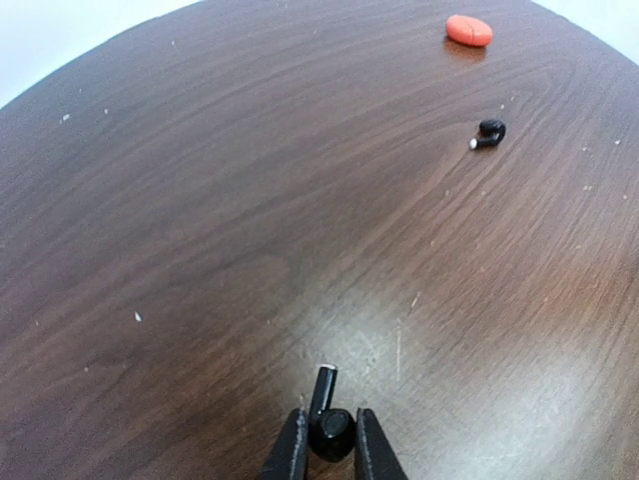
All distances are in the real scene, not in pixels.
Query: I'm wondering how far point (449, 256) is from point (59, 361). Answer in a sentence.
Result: A straight line from point (59, 361) to point (449, 256) would be 204 mm long.
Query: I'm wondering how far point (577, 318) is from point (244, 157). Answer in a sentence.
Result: A straight line from point (244, 157) to point (577, 318) would be 206 mm long.
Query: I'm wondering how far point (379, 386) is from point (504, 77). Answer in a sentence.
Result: A straight line from point (504, 77) to point (379, 386) would be 281 mm long.
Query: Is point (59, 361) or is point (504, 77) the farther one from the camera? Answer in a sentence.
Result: Between point (59, 361) and point (504, 77), the object deeper in the scene is point (504, 77).
